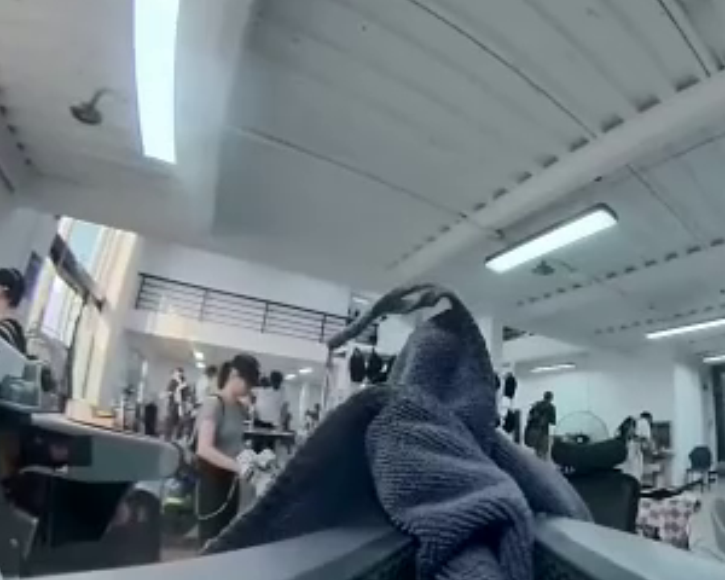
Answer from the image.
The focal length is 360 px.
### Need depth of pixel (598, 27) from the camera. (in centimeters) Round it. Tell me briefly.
The estimated depth of pixel (598, 27) from the camera is 125 centimeters.

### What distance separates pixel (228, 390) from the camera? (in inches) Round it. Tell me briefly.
The depth of pixel (228, 390) is 86 inches.

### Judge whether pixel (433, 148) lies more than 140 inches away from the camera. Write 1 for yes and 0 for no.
0

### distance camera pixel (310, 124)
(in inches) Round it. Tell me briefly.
The range from the camera to pixel (310, 124) is 90 inches.

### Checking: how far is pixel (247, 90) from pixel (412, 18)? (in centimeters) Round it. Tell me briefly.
As the crow flies, pixel (247, 90) to pixel (412, 18) is 105 centimeters.

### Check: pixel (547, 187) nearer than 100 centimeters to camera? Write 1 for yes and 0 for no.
0

